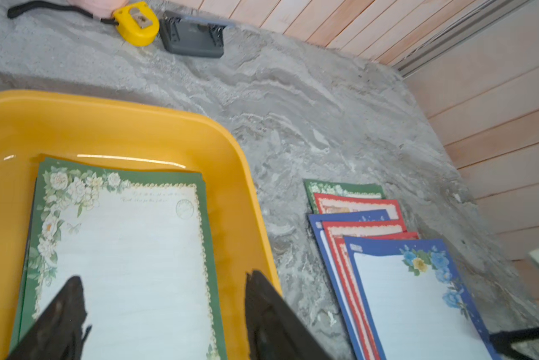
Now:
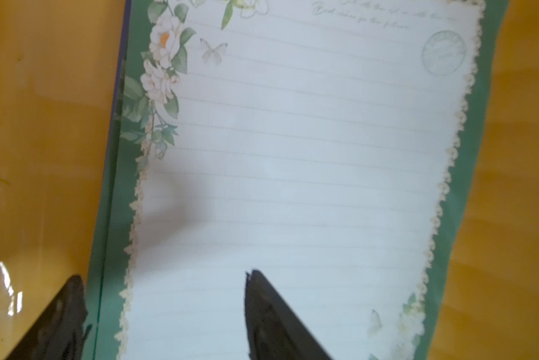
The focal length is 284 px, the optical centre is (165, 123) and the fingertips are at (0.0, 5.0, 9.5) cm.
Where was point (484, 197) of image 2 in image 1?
[223, 274]
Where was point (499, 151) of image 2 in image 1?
[221, 249]
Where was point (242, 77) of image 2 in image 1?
[89, 237]
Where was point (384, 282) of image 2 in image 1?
[192, 341]
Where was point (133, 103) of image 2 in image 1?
[33, 259]
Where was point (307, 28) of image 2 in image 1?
[119, 209]
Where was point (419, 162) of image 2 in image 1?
[189, 263]
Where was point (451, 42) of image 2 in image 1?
[186, 204]
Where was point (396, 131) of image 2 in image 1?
[172, 249]
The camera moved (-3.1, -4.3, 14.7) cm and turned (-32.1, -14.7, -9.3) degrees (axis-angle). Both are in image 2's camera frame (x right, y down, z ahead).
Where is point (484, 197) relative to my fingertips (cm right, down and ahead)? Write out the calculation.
Match in image 1: (223, 274)
Lens distortion: small
Without the rotation = (223, 274) rotated by (32.1, 14.7, 9.3) degrees = (281, 119)
Disparity in x = 281 - 484 = -203 px
Pixels from centre = 281 - 165 = 116 px
Depth = (focal length · move right - pixels from centre · move ahead) / disparity = (284 · (-3.1) - 116 · 14.7) / (-203) = (-880.4 - 1705.2) / (-203) = -2585.6 / (-203) = 12.7 cm
Right of the camera ≈ 14.4 cm
Down from the camera ≈ 3.1 cm
Offset = (right, down, depth) - fingertips = (14.4, 3.1, 12.7) - (0.0, 5.0, 9.5) = (14.4, -1.9, 3.2) cm
Would the fingertips close on that exact spot? no
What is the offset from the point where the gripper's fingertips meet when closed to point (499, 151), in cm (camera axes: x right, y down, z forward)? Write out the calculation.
Match in image 1: (221, 249)
Lens distortion: small
Without the rotation = (221, 249) rotated by (32.1, 14.7, 9.3) degrees = (286, 98)
Disparity in x = 286 - 499 = -213 px
Pixels from centre = 286 - 165 = 121 px
Depth = (focal length · move right - pixels from centre · move ahead) / disparity = (284 · (-3.1) - 121 · 14.7) / (-213) = (-880.4 - 1778.7) / (-213) = -2659.1 / (-213) = 12.5 cm
Right of the camera = (x - centre x) · depth / focal length = (499 - 165) · 12.5 / 284 = 14.7 cm
Down from the camera = (y - centre y) · depth / focal length = (151 - 123) · 12.5 / 284 = 1.2 cm
Offset = (right, down, depth) - fingertips = (14.7, 1.2, 12.5) - (0.0, 5.0, 9.5) = (14.7, -3.8, 3.0) cm
Would the fingertips close on that exact spot? no
